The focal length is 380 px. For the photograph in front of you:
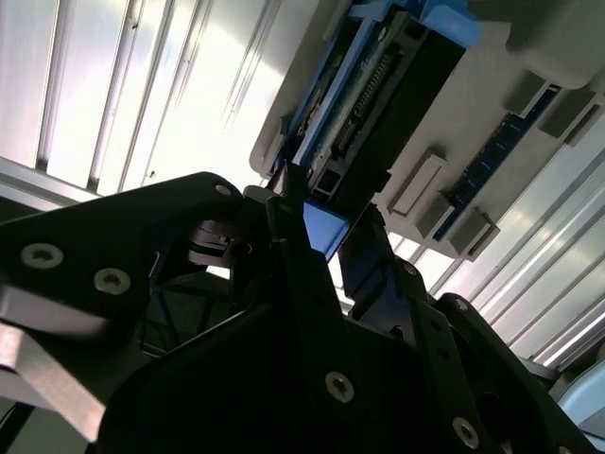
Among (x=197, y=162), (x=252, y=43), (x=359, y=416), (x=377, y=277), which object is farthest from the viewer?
(x=197, y=162)

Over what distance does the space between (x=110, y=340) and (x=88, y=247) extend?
20 mm

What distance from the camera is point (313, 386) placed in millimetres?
65

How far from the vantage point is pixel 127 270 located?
74 mm

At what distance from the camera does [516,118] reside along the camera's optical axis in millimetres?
261

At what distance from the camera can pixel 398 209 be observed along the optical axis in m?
0.299

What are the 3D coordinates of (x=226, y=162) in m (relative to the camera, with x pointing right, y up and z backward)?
(-0.059, 0.049, -0.295)

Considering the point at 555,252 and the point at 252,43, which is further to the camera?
the point at 555,252

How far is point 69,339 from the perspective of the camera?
6.7 cm

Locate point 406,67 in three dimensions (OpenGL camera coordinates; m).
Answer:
(0.033, 0.049, -0.116)

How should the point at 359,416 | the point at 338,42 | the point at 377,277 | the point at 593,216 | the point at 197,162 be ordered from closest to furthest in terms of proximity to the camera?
the point at 359,416 → the point at 377,277 → the point at 338,42 → the point at 197,162 → the point at 593,216

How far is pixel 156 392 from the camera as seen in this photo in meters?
0.061

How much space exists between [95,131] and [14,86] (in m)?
0.058

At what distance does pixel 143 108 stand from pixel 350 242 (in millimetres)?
204

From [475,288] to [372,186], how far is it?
0.922ft

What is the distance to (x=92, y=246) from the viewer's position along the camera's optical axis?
0.246 feet

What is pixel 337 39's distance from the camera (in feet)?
0.680

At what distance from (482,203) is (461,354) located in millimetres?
230

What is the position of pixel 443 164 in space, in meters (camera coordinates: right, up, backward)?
(0.106, 0.045, -0.278)

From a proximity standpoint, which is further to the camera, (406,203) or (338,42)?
(406,203)

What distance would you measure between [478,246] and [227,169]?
212 millimetres

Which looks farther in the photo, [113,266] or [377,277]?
[377,277]

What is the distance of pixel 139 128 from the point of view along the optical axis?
28.1cm
